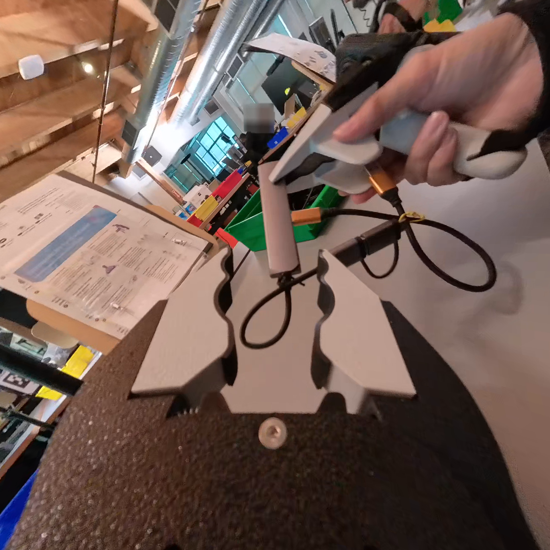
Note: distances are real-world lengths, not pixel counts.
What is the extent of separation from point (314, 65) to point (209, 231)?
4.829ft

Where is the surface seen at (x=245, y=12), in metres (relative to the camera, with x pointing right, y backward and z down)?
(-0.618, -4.761, -5.417)

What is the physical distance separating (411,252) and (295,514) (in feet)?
0.93

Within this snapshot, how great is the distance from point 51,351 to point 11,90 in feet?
12.55

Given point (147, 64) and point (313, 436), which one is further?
point (147, 64)

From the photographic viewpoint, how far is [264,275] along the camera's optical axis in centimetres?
50.9

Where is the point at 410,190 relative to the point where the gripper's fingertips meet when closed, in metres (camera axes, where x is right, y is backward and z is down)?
(0.204, -0.195, -0.112)

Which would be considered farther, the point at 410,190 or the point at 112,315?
the point at 112,315

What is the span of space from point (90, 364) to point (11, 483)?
0.58 metres

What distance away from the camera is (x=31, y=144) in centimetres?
398.5

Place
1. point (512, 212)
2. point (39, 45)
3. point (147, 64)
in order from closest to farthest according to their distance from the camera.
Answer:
point (512, 212), point (39, 45), point (147, 64)

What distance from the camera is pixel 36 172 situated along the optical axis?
4.20 metres

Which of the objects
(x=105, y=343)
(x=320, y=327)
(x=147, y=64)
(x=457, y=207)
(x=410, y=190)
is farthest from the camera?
(x=147, y=64)

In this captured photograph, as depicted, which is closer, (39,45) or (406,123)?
(406,123)

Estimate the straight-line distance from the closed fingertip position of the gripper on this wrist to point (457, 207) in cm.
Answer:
24.7

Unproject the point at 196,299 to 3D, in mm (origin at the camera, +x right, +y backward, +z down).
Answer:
(-31, -93, 10)

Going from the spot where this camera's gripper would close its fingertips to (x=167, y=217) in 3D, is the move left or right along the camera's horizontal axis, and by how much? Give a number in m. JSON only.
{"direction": "left", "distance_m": 0.276}

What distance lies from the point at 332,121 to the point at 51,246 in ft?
1.96

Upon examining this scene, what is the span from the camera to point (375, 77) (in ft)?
0.54

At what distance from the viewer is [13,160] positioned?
401.8 cm

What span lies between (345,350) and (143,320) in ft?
0.23

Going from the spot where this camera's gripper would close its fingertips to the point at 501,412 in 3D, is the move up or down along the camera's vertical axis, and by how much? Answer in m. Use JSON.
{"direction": "down", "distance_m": 0.097}

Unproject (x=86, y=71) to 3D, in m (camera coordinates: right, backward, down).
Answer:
(-2.794, -3.413, -3.015)

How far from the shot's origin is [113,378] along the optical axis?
64 mm

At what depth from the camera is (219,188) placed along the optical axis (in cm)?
231.3

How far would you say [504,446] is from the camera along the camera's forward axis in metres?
0.13

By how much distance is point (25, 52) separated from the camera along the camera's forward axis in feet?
8.15
